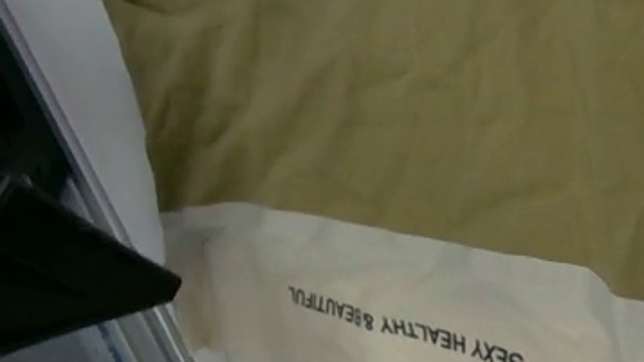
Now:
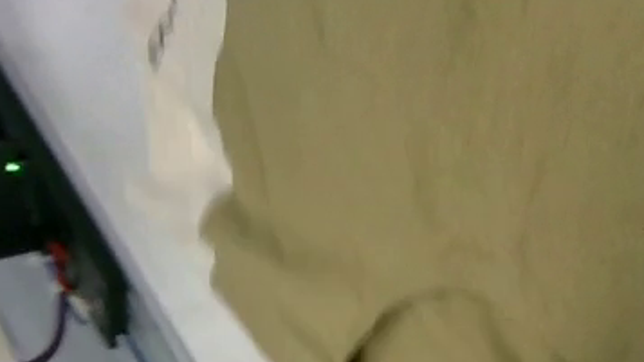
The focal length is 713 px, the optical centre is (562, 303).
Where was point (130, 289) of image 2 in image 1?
[67, 178]
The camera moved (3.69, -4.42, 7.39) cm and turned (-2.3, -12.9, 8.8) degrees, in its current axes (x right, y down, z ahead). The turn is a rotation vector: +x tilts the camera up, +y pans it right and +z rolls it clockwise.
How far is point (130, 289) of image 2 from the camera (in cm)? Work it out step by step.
In image 1: (67, 178)
Lens distortion: too large to triangulate
Estimated depth ≈ 37.9 cm
